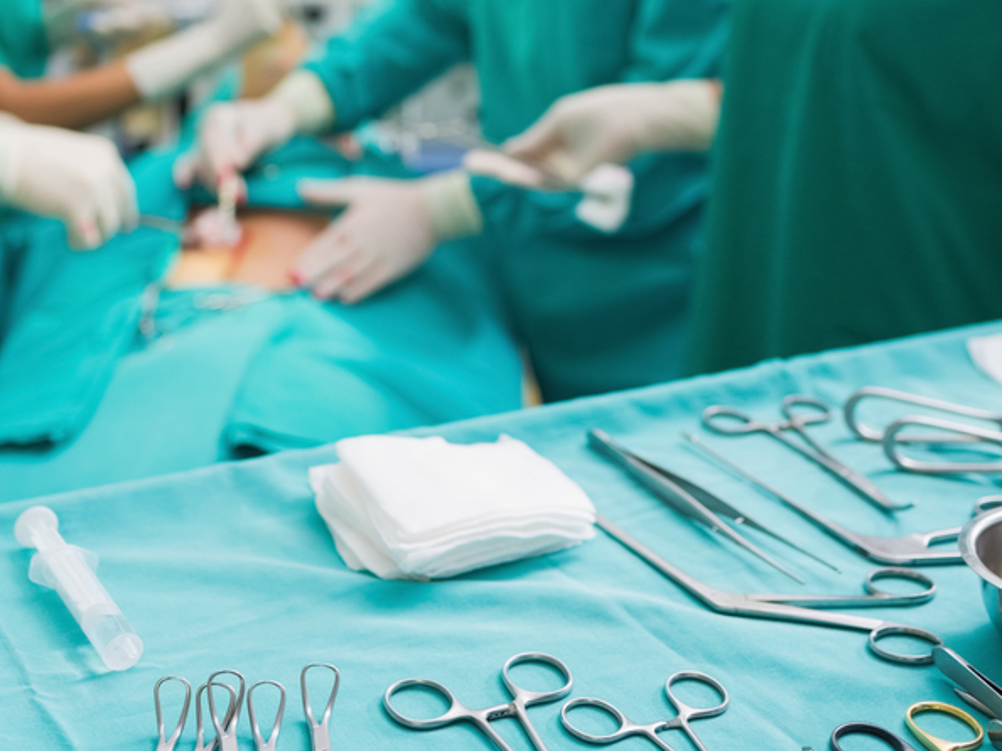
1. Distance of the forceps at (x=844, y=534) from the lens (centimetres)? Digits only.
86.0
